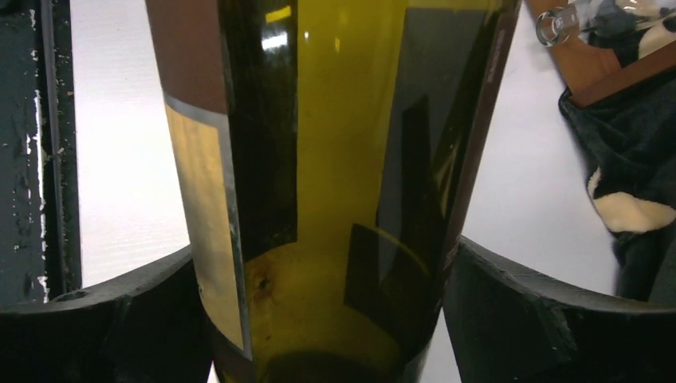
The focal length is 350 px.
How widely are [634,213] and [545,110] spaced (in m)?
0.114

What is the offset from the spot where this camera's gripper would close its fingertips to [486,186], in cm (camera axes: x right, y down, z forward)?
(13.3, -2.2, 15.2)

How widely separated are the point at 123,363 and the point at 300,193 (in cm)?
5.0

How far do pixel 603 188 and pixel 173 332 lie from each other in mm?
348

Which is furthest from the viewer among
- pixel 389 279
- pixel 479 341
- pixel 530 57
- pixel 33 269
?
pixel 530 57

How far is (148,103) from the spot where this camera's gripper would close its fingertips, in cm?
22.1

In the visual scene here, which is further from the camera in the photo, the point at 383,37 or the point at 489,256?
the point at 489,256

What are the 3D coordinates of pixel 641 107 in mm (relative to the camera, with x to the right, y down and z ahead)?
(259, -72, 290)

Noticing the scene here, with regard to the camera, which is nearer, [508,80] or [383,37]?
[383,37]

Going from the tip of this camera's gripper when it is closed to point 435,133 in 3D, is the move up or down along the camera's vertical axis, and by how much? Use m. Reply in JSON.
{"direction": "up", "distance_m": 0.028}

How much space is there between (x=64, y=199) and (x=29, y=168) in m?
0.035

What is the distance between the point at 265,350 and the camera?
0.082m

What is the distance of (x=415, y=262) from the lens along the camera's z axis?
0.255 feet

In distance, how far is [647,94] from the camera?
291mm

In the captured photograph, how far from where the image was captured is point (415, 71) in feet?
0.193

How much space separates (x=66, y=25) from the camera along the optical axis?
0.934 feet

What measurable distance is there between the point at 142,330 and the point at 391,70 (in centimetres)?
7.5

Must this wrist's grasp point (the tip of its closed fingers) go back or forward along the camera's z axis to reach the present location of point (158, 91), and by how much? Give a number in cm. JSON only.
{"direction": "forward", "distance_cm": 13.4}

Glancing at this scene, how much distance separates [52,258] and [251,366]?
0.846 feet

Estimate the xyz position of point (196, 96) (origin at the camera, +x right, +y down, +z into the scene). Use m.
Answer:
(-0.024, -0.016, 0.059)

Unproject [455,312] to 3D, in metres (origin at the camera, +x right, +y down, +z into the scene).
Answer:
(0.041, 0.041, 0.117)

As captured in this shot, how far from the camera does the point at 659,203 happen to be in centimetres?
28.6

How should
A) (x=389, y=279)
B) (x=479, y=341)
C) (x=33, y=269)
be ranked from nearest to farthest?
(x=389, y=279) < (x=479, y=341) < (x=33, y=269)

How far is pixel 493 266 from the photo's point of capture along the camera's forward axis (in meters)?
0.096

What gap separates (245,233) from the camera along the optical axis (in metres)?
0.069

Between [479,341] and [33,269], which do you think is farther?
[33,269]

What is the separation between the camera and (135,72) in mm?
284
